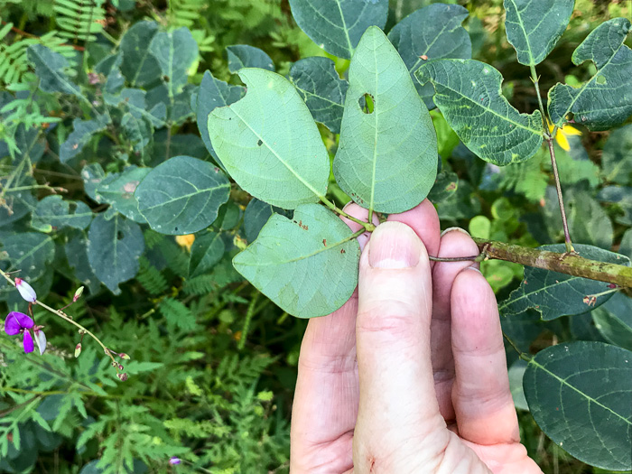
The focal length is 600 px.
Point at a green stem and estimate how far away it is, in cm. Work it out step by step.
Position in the image: (553, 162)
Edge pixels: (534, 66), (570, 252)
Size in pixels = √((570 - 534)² + (252 - 66)²) = 189 px
Physical size ≈ 6.0 cm
Distance from the camera = focal length · physical size / size in pixels = 600 · 6.0 / 189 = 19.0 cm
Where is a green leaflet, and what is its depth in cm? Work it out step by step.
Position in the image: (384, 133)
Edge pixels: (375, 26), (393, 212)
Size in pixels = √((393 - 375)² + (212 - 26)²) = 187 px
Physical size ≈ 5.7 cm
Distance from the camera = focal length · physical size / size in pixels = 600 · 5.7 / 187 = 18.3 cm
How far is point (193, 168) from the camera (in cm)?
21.6
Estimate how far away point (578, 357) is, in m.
0.212
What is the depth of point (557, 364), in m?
0.216
